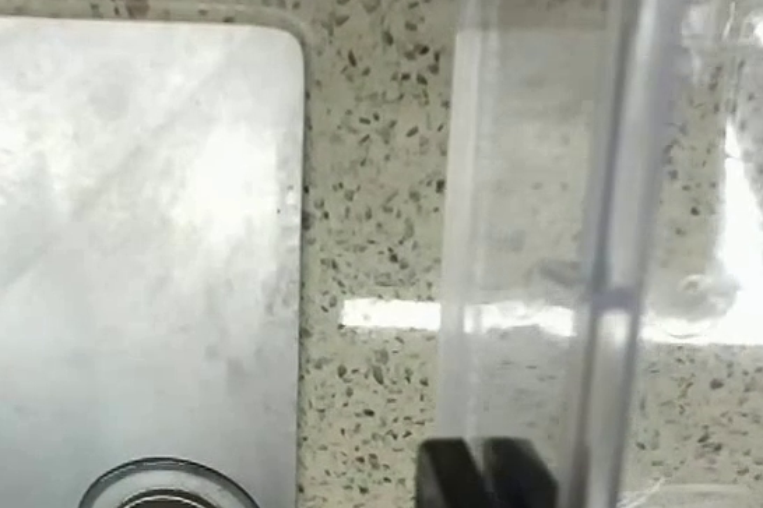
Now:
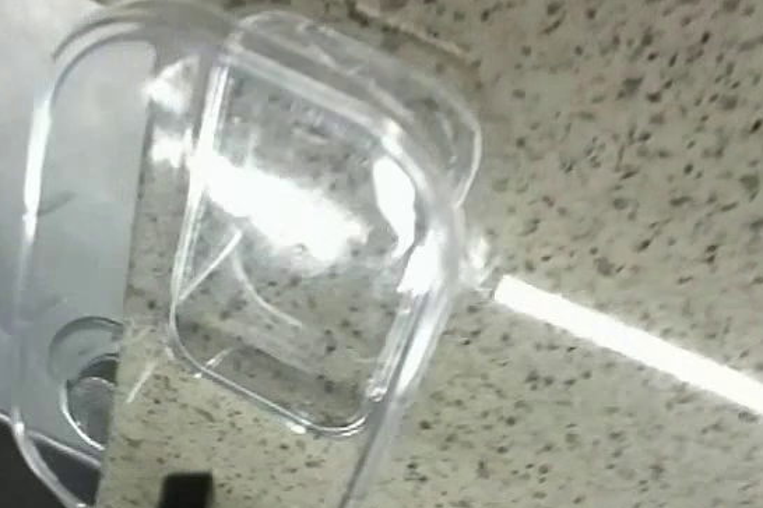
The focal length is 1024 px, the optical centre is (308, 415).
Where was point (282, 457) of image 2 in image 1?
hidden
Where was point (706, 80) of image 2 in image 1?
out of view
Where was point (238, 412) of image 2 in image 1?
hidden
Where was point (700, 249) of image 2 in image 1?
out of view
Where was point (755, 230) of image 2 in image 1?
out of view
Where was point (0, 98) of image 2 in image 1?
out of view
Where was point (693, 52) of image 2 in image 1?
out of view
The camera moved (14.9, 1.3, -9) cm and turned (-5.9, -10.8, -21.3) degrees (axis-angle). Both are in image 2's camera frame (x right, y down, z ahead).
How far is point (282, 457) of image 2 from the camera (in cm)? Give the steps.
Same point in image 1: hidden, so can't triangulate
Depth: about 43.5 cm
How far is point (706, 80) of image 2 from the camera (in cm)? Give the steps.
Same point in image 1: out of view, so can't triangulate
Depth: about 28.8 cm
